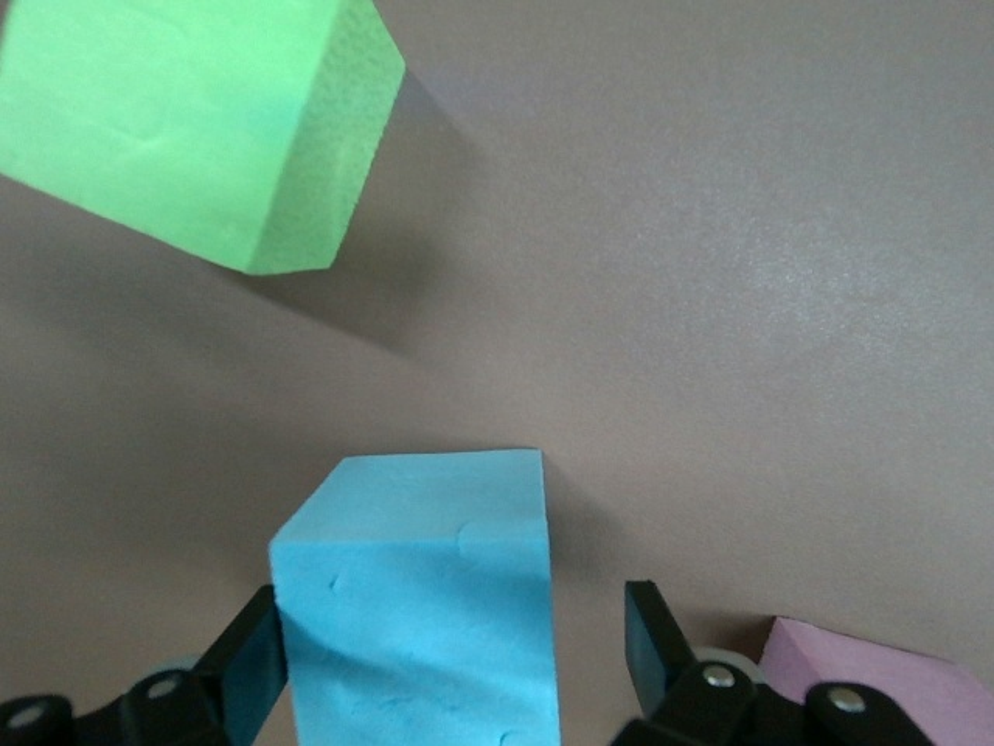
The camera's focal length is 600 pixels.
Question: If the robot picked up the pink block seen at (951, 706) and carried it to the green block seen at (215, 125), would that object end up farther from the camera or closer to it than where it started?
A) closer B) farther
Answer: A

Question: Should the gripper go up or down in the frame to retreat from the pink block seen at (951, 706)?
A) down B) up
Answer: B

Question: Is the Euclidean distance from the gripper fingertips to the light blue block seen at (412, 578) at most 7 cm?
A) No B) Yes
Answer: B

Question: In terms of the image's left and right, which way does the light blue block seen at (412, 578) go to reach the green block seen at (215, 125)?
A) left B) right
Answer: A

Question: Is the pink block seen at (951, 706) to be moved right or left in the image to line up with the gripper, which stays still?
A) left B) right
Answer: A

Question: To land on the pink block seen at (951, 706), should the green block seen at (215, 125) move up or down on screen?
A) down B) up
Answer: A

